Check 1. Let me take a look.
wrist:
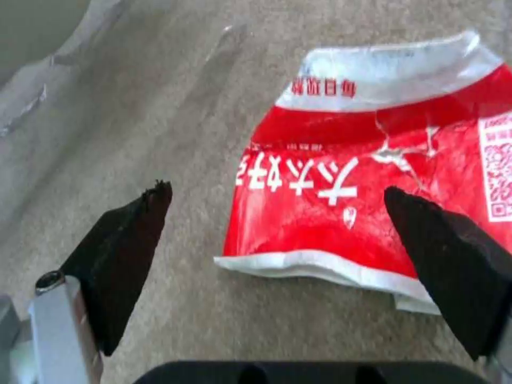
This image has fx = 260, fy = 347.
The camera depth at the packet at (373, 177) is 13.7 cm.
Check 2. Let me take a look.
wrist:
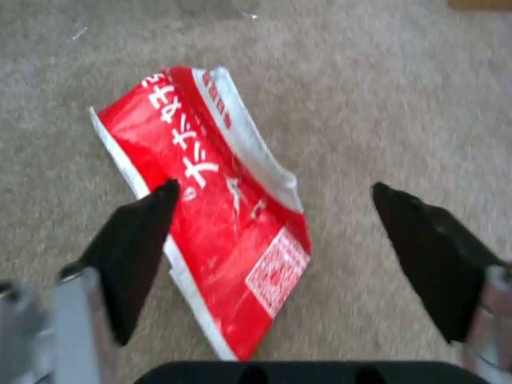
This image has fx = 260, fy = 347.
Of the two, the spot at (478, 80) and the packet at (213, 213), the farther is the spot at (478, 80).
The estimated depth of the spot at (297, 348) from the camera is 17.0 cm.
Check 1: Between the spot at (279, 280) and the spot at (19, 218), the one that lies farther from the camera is the spot at (19, 218).
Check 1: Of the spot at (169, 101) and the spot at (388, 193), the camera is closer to the spot at (388, 193).
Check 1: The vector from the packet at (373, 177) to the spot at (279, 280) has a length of 7.0 cm.
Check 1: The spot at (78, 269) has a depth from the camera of 7.2 cm.
